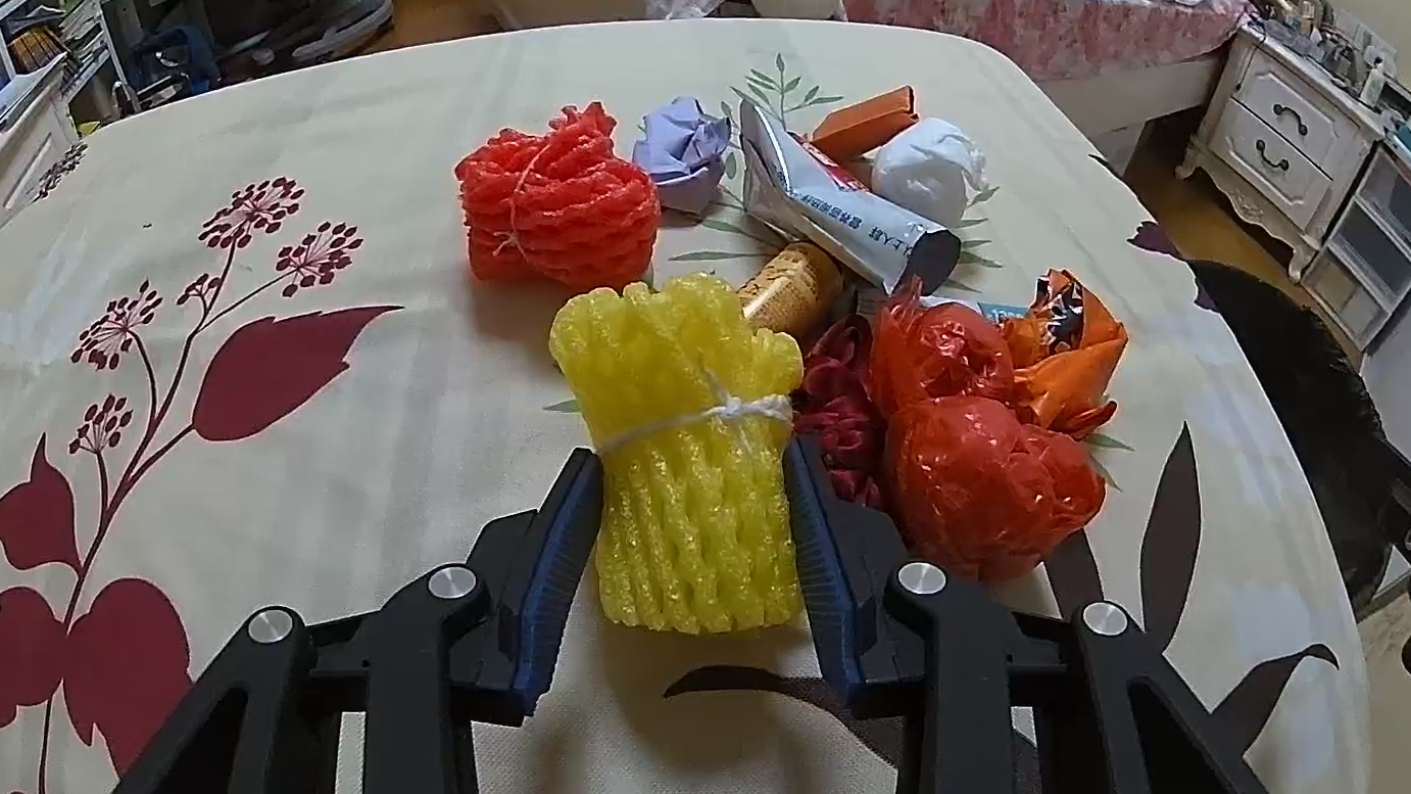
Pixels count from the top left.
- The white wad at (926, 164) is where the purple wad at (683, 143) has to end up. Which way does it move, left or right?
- Right.
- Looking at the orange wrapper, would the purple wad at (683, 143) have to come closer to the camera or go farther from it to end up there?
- Closer.
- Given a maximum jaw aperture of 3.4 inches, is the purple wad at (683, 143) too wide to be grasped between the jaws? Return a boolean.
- False
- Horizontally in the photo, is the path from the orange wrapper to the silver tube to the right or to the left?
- Left.
